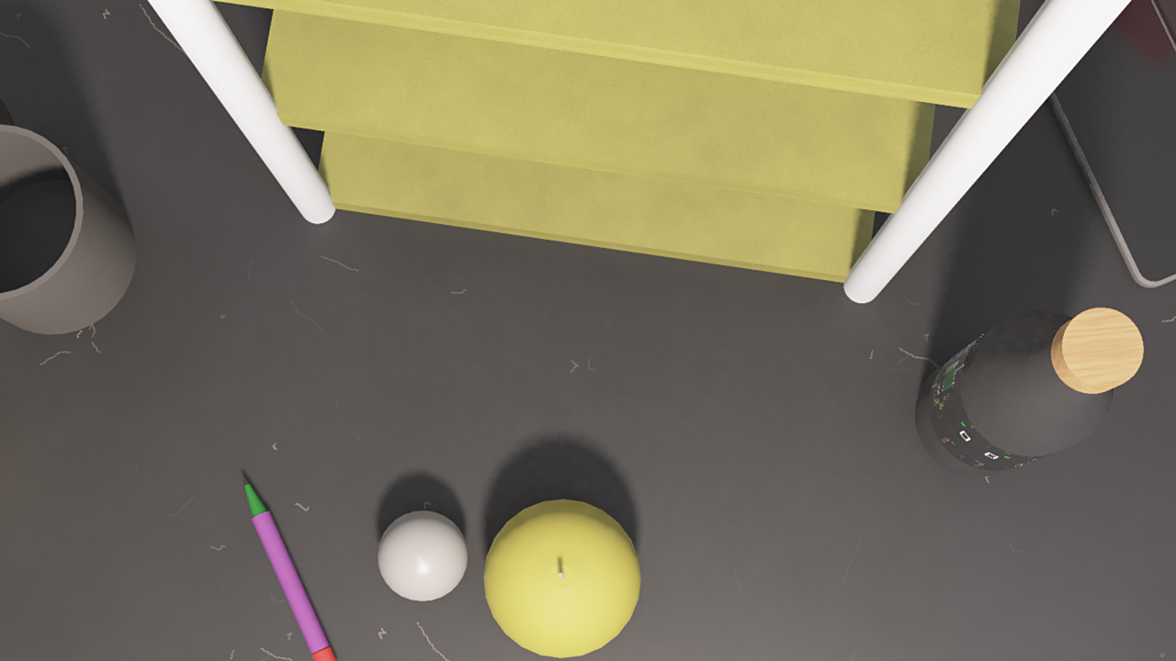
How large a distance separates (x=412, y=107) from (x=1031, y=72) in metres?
0.296

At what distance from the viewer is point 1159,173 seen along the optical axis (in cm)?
92.1

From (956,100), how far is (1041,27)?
0.293ft

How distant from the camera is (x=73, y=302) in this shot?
0.872m

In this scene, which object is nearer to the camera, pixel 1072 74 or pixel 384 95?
pixel 384 95

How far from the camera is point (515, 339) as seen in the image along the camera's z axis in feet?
3.010

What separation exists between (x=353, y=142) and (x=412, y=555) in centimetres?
21.0

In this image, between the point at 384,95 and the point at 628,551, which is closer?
the point at 384,95

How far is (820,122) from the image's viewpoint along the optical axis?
2.478 ft

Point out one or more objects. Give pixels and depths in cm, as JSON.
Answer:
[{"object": "bottle", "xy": [1025, 389], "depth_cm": 73.9}]

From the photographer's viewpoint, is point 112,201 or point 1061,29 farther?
point 112,201

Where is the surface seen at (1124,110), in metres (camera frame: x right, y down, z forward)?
(0.269, -0.110, 0.926)

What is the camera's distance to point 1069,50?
1.688 ft

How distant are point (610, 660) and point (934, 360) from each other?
218mm

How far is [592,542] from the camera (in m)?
0.839

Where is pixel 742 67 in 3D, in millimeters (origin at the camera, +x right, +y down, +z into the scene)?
(51, -86, 602)

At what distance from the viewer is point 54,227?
0.923m

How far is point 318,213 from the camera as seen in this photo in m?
0.907
